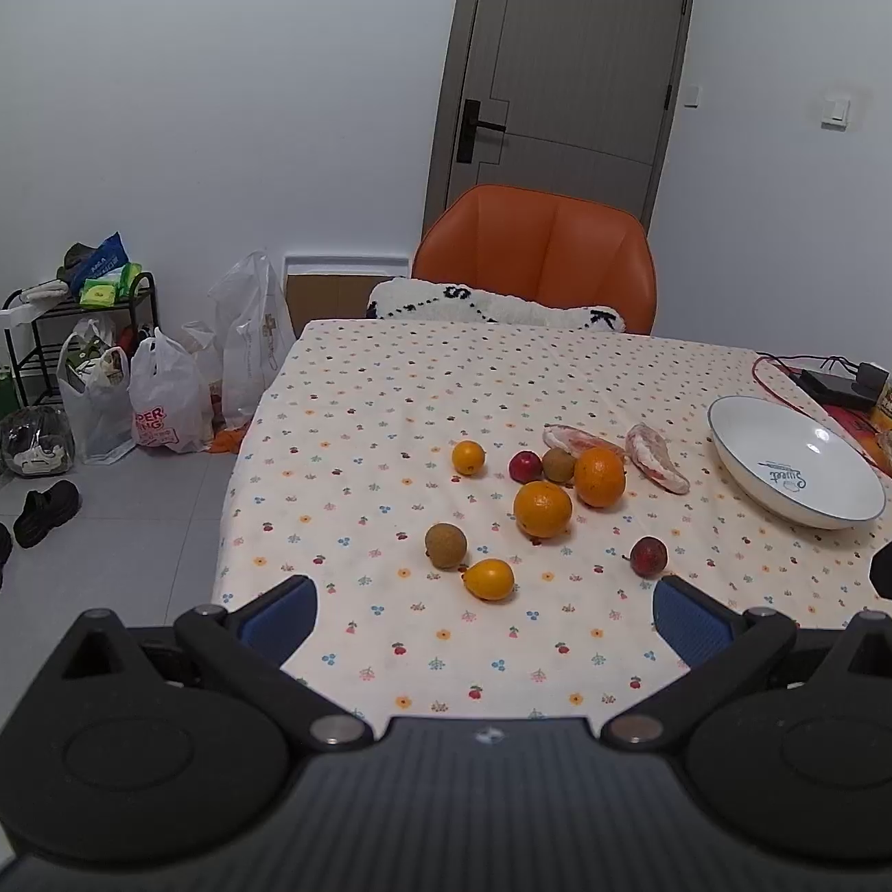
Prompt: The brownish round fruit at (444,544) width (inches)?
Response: 1.0 in

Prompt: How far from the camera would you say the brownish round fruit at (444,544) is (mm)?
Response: 303 mm

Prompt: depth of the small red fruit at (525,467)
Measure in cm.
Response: 38.7 cm

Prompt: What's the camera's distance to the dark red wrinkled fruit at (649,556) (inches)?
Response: 12.6 in

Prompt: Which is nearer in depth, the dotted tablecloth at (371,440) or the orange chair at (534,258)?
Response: the dotted tablecloth

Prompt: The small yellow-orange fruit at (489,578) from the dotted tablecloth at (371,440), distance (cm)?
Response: 17.7 cm

